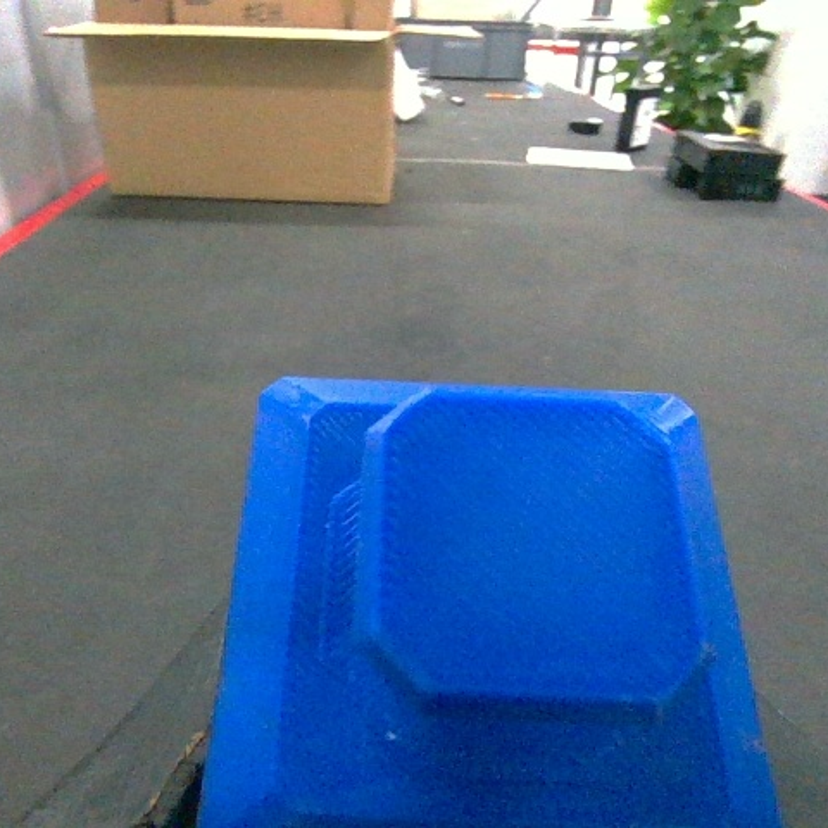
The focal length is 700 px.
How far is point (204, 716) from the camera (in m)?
0.07
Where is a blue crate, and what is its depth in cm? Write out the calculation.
Location: (411, 625)
Opposite edges: (232, 603), (733, 603)
Apparent size = 733 − 232 = 501 px
Physical size ≈ 4.6 cm
Depth = focal length × physical size ÷ apparent size = 700 × 4.6 ÷ 501 = 6.4 cm
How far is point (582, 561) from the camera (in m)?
0.06
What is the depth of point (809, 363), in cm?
70.0
